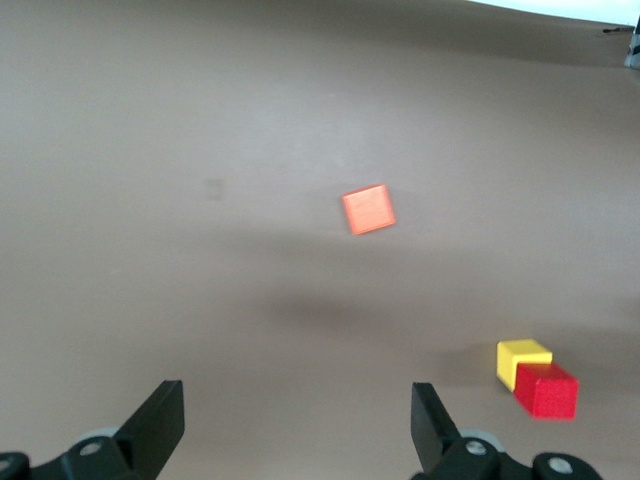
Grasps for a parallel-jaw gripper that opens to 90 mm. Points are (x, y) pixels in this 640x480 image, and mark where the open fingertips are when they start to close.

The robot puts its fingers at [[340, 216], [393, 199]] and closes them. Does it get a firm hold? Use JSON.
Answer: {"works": true}

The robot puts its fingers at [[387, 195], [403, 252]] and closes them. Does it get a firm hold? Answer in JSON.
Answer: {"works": false, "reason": "finger_hits_object"}

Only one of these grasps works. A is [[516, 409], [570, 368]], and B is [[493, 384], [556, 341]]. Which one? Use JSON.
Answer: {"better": "A", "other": "slips"}

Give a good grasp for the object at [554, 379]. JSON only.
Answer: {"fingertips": [[511, 405], [570, 365]]}

